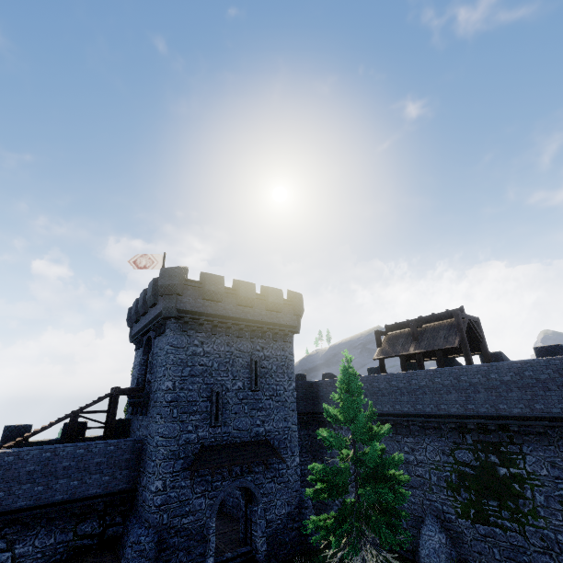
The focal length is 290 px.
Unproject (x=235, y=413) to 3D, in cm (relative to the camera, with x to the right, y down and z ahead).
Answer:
(-297, 862, 1891)

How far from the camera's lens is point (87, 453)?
53.4ft

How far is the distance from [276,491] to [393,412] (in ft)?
30.0

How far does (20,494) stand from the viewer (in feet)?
46.8

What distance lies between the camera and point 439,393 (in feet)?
57.9

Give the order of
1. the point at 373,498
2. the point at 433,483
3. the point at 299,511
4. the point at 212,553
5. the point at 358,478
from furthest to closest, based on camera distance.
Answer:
the point at 299,511 → the point at 433,483 → the point at 212,553 → the point at 358,478 → the point at 373,498

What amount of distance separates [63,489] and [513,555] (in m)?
22.6

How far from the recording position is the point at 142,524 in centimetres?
1478

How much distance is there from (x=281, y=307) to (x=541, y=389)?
50.6 ft

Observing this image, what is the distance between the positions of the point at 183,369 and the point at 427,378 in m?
15.1

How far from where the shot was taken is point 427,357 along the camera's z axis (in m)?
22.8

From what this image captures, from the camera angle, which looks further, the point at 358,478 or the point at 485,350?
the point at 485,350

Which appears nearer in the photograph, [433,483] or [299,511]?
[433,483]

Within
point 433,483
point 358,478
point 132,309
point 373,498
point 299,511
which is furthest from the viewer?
point 132,309

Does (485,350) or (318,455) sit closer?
(485,350)

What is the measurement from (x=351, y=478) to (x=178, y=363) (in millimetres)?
15528

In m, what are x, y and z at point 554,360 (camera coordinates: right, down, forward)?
(12.73, 3.75, 13.92)

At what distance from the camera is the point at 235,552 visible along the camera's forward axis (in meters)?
17.0

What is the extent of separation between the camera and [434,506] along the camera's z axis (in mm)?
17068

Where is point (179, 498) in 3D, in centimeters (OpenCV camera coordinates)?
(-546, 1167, 1558)

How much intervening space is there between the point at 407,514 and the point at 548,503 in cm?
652

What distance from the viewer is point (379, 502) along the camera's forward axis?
11992mm

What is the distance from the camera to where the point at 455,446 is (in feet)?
55.2
